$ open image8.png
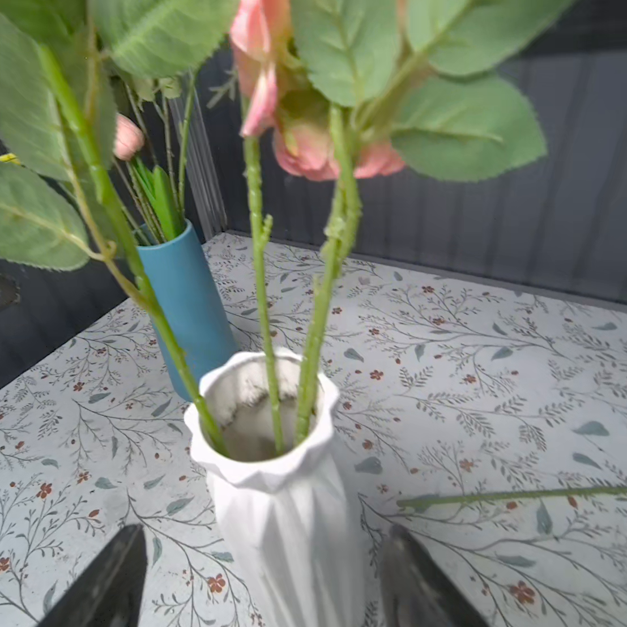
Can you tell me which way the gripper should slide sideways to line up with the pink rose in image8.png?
left
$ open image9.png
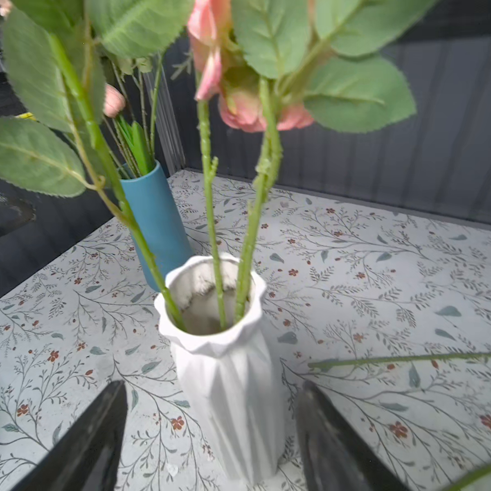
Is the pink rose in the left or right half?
left
